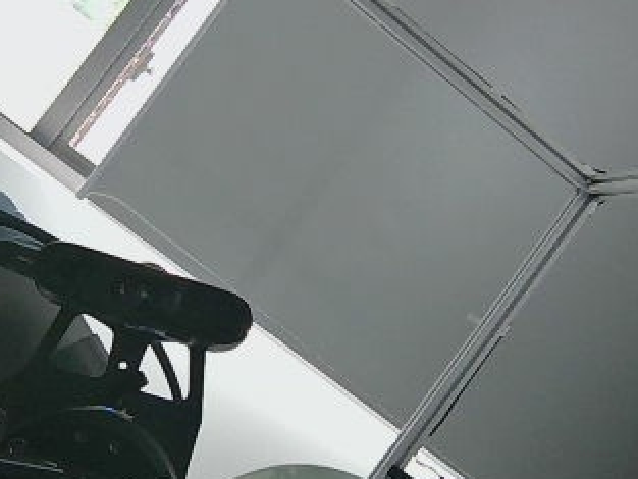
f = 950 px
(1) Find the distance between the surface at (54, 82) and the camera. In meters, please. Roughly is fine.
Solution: 2.66 m
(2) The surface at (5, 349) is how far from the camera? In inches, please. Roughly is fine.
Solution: 18 in
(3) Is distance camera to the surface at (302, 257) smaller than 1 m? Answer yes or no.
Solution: no
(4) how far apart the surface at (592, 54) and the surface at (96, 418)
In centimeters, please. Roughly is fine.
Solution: 240 cm
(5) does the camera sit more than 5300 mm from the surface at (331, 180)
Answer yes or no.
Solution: no
